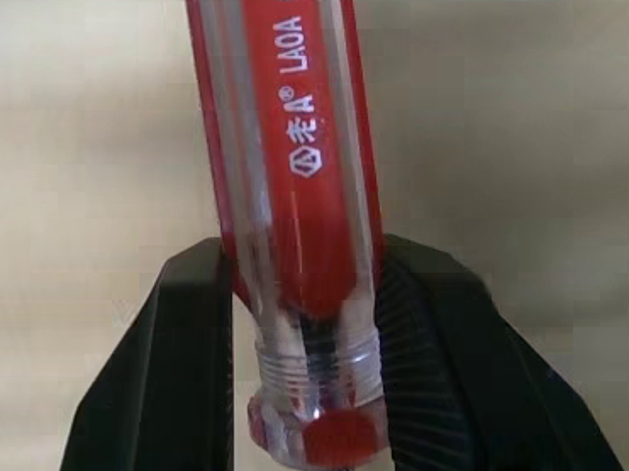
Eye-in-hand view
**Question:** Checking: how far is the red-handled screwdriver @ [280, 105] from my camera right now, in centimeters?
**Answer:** About 8.3 centimeters.

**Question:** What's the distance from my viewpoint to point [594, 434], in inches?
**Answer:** About 2.6 inches.

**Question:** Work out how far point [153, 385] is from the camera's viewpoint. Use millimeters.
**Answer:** About 66 millimeters.

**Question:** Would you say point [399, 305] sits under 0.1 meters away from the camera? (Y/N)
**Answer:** Y.

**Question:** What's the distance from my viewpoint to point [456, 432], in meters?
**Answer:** About 0.066 meters.

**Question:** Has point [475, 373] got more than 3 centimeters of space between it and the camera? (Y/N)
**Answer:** Y.

